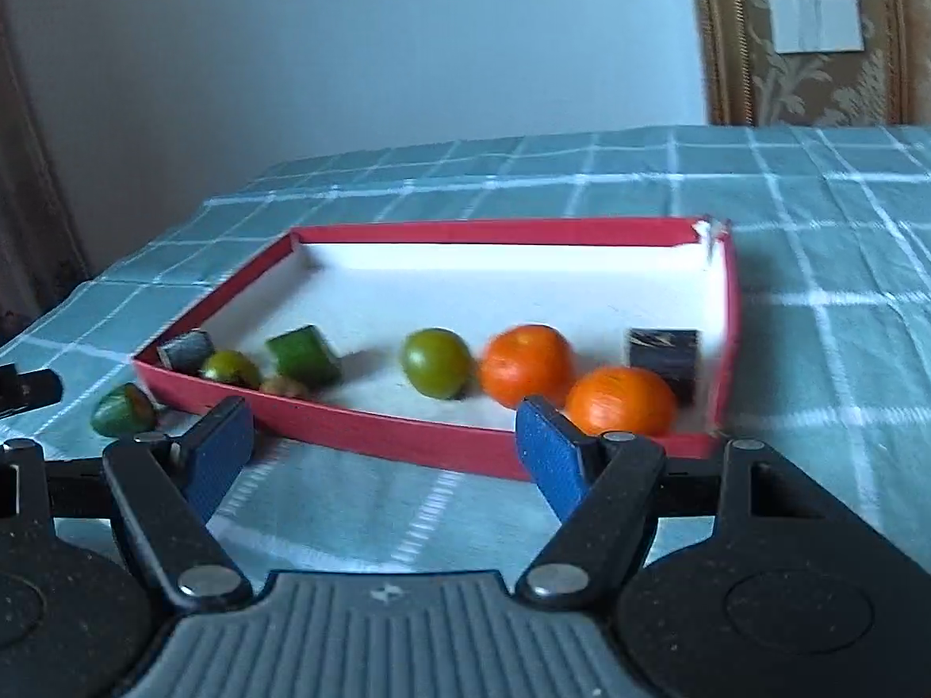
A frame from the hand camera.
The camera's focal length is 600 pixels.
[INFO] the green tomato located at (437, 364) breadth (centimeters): 3.6
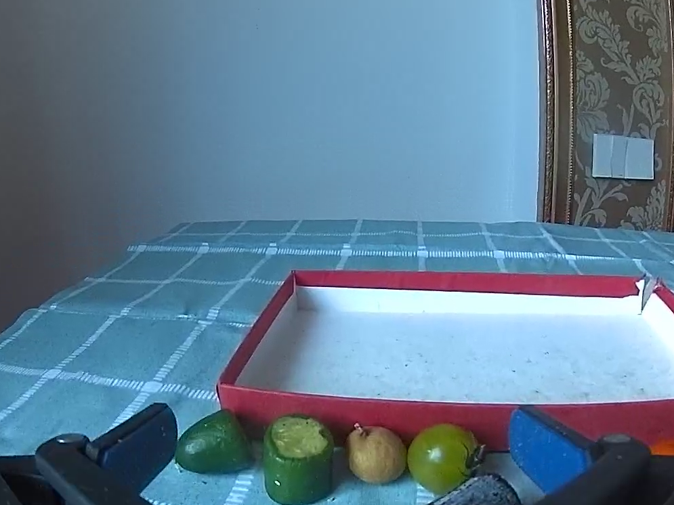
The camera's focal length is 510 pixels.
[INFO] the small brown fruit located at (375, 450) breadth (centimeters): 2.7
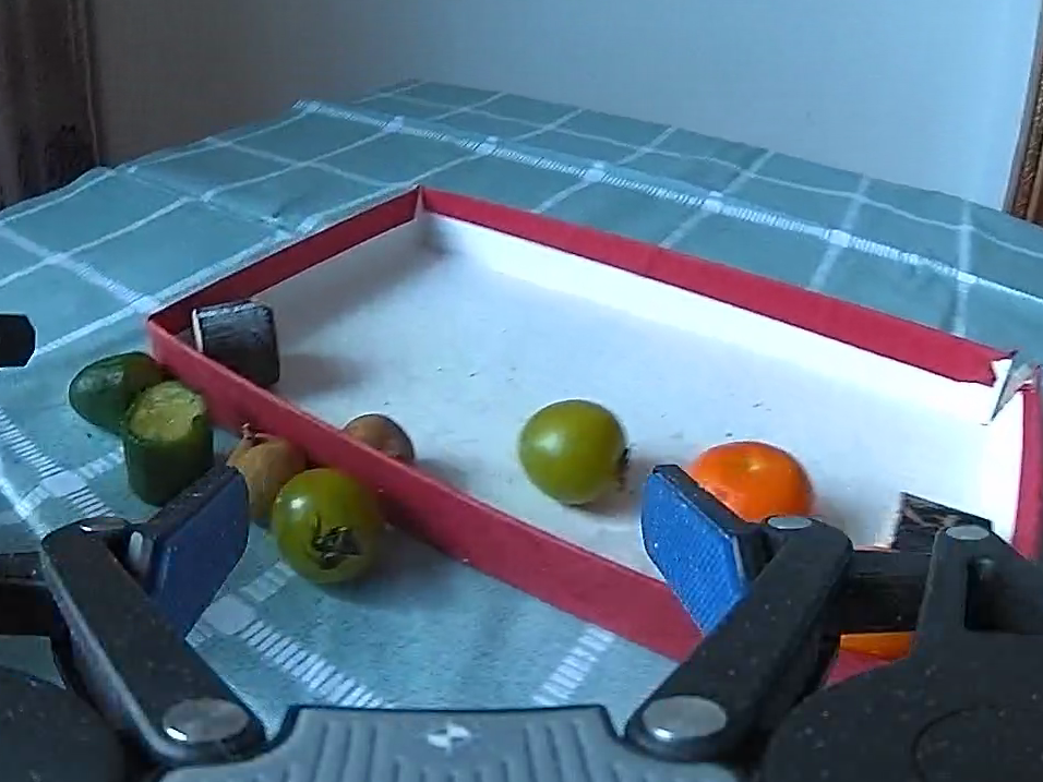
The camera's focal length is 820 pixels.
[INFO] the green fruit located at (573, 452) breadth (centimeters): 3.4
